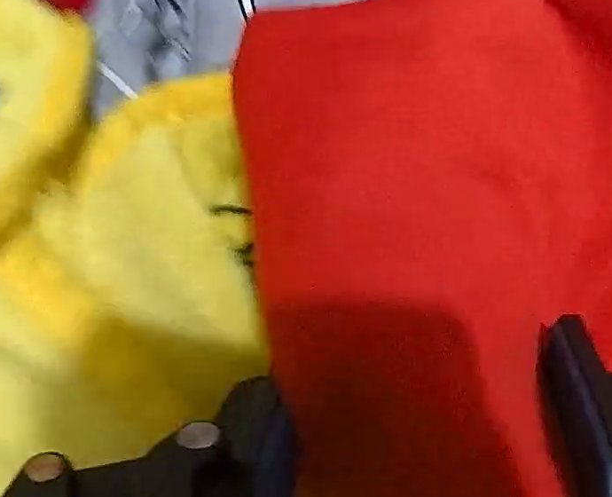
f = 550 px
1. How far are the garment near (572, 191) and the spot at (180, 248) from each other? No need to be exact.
Straight-line distance, the garment near (572, 191) to the spot at (180, 248): 112 millimetres.
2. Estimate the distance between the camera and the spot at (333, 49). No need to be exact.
The spot at (333, 49) lies at roughly 136 millimetres from the camera.
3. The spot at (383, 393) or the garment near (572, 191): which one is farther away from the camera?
Seen from the camera, of the spot at (383, 393) and the garment near (572, 191) the further one is the garment near (572, 191).
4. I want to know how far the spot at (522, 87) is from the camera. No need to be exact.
Along the camera's viewing axis, the spot at (522, 87) is 132 millimetres out.
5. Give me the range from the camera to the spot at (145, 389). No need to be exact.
From where the picture was taken, the spot at (145, 389) is about 130 millimetres away.
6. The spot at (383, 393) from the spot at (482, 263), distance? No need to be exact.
The real-world distance between the spot at (383, 393) and the spot at (482, 263) is approximately 34 millimetres.
